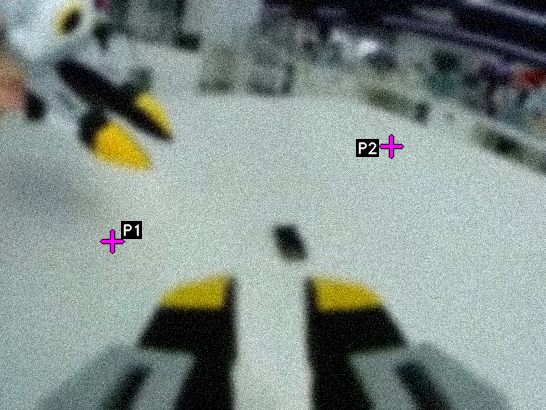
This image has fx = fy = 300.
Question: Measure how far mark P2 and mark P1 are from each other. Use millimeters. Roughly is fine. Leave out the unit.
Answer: 563

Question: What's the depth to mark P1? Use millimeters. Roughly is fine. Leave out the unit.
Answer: 229

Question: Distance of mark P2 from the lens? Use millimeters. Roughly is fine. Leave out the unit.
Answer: 604

